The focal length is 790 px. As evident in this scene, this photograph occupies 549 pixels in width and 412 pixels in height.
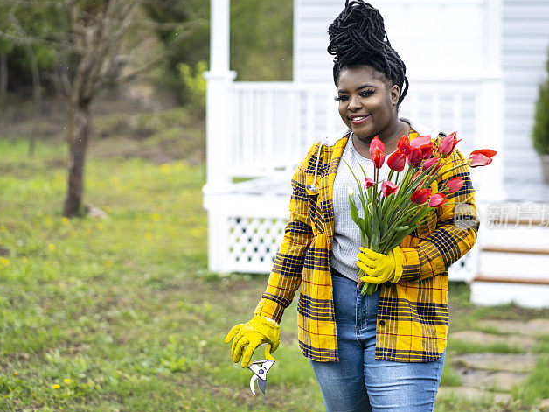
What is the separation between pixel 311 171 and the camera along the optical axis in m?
2.43

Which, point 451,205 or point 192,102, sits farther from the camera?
point 192,102

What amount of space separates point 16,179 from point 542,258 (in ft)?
27.5

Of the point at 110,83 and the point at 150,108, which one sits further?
the point at 150,108

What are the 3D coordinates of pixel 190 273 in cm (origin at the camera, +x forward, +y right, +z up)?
(727, -78, -62)

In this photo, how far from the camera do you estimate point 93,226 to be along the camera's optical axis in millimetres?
9158

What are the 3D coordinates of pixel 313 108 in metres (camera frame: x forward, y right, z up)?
(7.51, 0.37, 0.93)

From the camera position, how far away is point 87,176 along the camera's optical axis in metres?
13.4

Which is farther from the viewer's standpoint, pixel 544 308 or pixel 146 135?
pixel 146 135

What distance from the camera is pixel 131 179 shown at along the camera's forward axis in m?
13.2

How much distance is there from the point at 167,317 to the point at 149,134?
39.5 ft

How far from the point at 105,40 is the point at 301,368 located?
18.6 feet

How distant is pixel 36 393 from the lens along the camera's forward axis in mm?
4016

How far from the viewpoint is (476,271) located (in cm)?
658

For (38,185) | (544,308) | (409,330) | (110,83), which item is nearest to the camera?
(409,330)

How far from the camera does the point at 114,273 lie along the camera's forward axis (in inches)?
277

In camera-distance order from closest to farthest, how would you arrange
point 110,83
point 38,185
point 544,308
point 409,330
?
point 409,330 → point 544,308 → point 110,83 → point 38,185

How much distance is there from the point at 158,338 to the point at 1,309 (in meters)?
1.18

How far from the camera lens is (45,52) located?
15.8 meters

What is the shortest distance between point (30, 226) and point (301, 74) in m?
3.47

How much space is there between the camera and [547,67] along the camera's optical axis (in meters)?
8.31

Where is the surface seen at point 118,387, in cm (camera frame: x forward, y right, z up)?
(425, -84, -98)

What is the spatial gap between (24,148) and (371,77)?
14.3 meters
